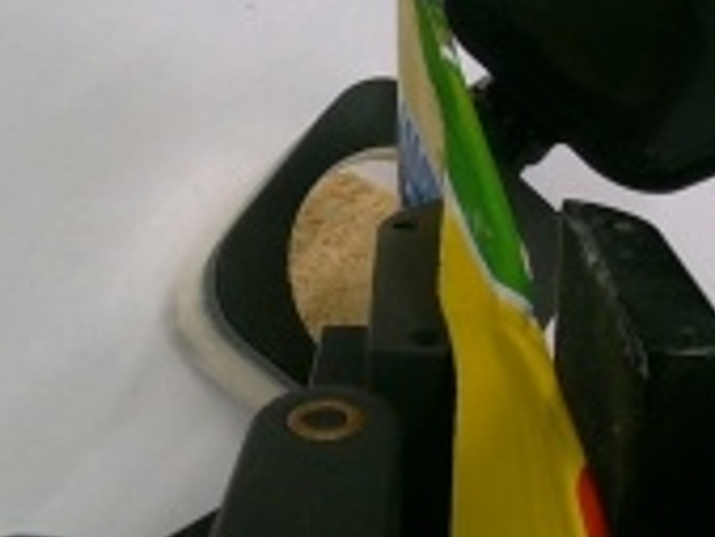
**Which of the two, the surface at 514,513 or the surface at 649,52, is further from the camera?**
surface at 649,52

**does the camera sit more than 20 centimeters from the surface at 687,255
True or false?**
true

**Quick sanity check: the surface at 602,382 more than 3.8 centimeters out from the camera? True or false?**
true

**How far do you reckon the surface at 167,310 is from the surface at 602,382, in centimeters? Leave out the unit.**
20

**Quick one: depth of the surface at 167,310, in centimeters? Leave out the unit.**
27

